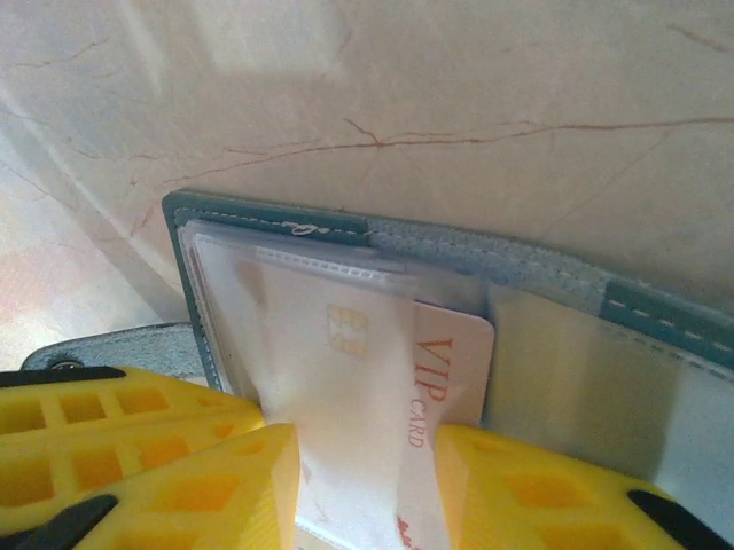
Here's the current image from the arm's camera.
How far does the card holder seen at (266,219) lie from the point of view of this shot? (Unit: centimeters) 9.5 cm
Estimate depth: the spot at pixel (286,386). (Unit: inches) 4.2 in
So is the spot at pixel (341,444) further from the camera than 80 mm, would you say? Yes
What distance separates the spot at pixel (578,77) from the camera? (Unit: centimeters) 5.8 cm
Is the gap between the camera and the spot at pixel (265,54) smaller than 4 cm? No
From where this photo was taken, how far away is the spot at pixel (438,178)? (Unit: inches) 3.0 in
